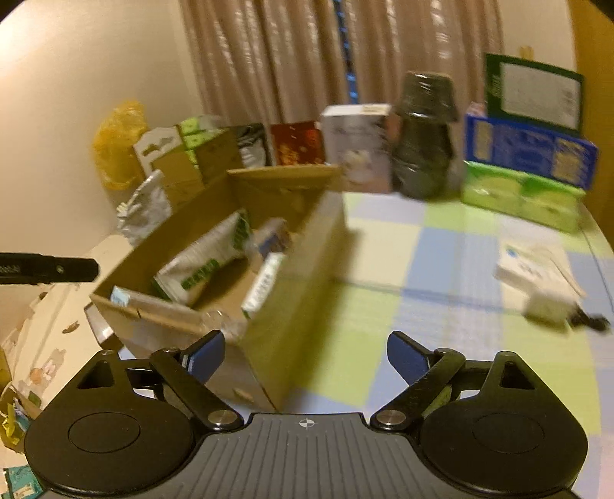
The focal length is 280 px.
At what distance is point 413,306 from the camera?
13.91 inches

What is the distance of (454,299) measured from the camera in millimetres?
348

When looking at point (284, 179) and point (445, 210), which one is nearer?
point (284, 179)

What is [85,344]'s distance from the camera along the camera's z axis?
29.71 inches

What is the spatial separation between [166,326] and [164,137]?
4.836 ft

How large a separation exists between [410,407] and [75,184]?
1698 mm

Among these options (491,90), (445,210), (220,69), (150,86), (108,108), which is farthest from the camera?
(220,69)

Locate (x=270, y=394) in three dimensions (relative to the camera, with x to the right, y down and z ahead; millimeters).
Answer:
(-31, 114, 240)

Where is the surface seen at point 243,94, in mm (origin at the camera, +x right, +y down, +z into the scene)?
(-386, -1076, 1538)

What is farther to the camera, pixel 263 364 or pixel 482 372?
pixel 263 364

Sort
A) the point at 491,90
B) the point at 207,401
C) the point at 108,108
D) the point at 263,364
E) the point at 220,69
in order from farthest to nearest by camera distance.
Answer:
the point at 220,69, the point at 108,108, the point at 491,90, the point at 263,364, the point at 207,401

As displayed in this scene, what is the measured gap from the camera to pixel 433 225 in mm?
484

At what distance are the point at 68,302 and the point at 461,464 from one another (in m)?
1.443

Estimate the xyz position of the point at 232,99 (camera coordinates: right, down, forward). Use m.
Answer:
(-0.471, -1.087, 1.613)

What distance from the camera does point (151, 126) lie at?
145.7 cm

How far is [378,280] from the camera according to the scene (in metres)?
0.403

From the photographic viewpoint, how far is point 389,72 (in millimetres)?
1183

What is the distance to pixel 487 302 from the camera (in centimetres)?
32.9

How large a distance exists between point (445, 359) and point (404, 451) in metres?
0.045

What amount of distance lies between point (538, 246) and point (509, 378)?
460 millimetres

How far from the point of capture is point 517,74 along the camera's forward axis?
11.95 inches

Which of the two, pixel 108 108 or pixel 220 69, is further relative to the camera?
pixel 220 69

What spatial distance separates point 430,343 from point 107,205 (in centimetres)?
170.7
